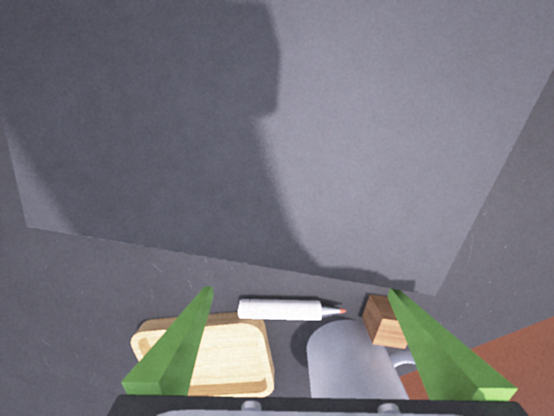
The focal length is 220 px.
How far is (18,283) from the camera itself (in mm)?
221

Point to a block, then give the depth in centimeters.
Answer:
(383, 322), 18.5 centimeters

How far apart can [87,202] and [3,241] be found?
0.22 m

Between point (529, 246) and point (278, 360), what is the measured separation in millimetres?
260

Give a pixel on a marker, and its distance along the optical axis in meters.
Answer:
[286, 309], 0.202 meters

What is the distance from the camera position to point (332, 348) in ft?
0.65

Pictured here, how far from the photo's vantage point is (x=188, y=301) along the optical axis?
0.22 metres

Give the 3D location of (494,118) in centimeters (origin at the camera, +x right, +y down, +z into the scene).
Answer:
(7.1, -2.9, 7.2)

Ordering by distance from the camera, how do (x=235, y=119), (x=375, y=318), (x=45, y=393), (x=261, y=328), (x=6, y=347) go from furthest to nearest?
1. (x=45, y=393)
2. (x=6, y=347)
3. (x=261, y=328)
4. (x=375, y=318)
5. (x=235, y=119)

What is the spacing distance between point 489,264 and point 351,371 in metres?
0.15

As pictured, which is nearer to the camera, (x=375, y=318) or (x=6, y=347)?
(x=375, y=318)

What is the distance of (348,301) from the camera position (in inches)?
8.46

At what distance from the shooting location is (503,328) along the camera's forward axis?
22.0 centimetres

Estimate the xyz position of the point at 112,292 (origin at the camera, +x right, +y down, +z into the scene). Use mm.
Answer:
(-165, 84, 221)

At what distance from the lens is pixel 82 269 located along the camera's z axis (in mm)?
213

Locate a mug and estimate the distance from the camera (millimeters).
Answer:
[353, 364], 181 millimeters

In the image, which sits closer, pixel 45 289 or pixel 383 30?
pixel 383 30

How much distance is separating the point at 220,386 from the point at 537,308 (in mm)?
334

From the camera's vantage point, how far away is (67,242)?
203 millimetres

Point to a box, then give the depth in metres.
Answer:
(272, 125), 0.075 metres

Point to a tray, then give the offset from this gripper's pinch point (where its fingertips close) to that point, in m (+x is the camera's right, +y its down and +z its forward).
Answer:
[222,355], offset (-0.071, 0.120, 0.133)

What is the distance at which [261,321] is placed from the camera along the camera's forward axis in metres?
0.22
